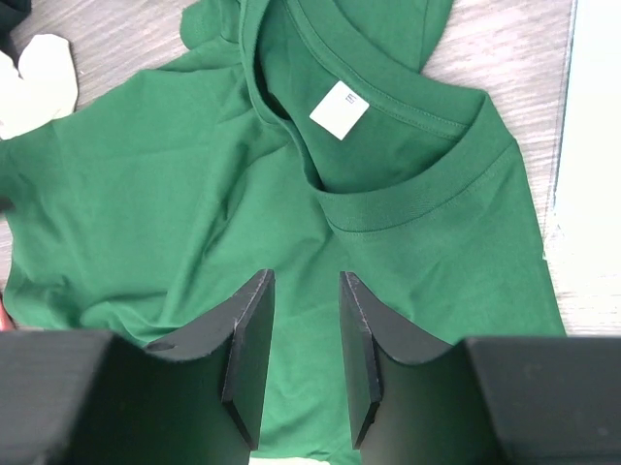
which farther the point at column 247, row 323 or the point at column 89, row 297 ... point at column 89, row 297
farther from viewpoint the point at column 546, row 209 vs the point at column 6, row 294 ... point at column 6, row 294
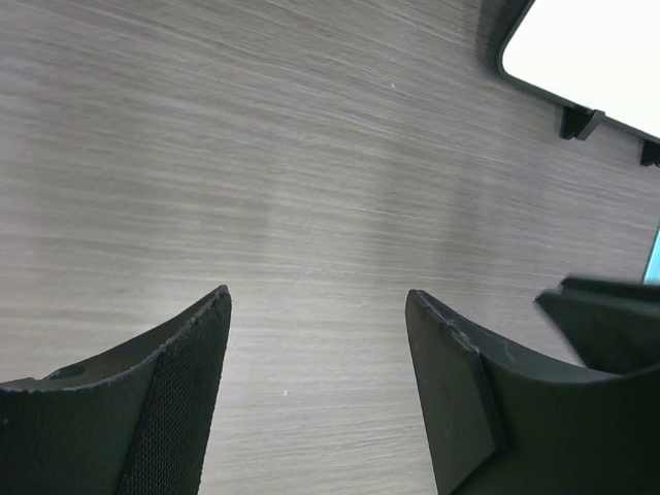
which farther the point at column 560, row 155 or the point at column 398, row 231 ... point at column 560, row 155
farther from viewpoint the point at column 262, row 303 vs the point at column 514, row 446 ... point at column 262, row 303
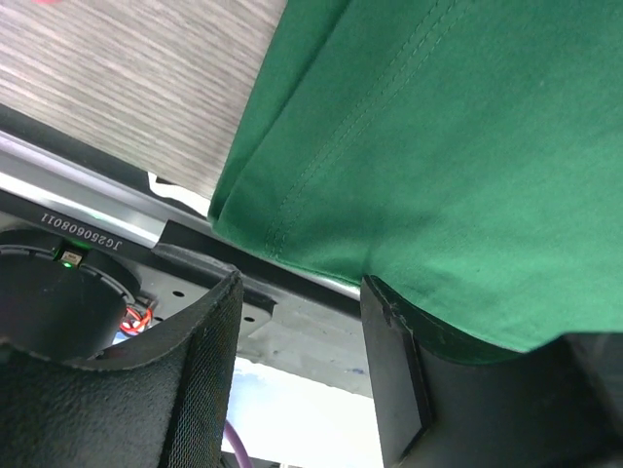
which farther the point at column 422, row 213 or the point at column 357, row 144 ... point at column 422, row 213
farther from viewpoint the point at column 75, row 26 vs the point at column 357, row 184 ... point at column 357, row 184
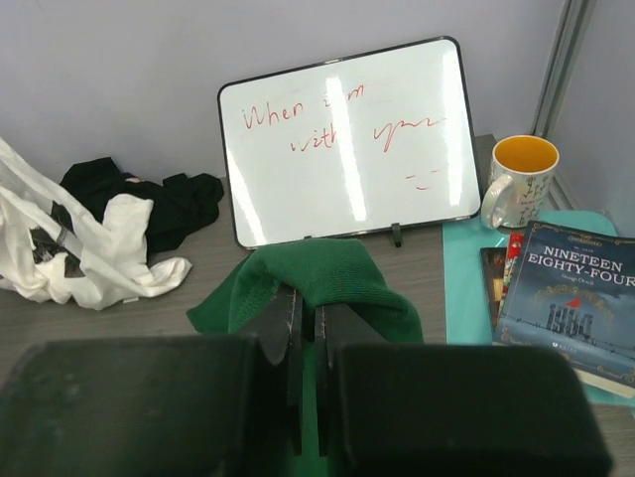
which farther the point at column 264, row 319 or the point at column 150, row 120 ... point at column 150, row 120
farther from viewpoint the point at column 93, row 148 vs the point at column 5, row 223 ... point at column 93, row 148
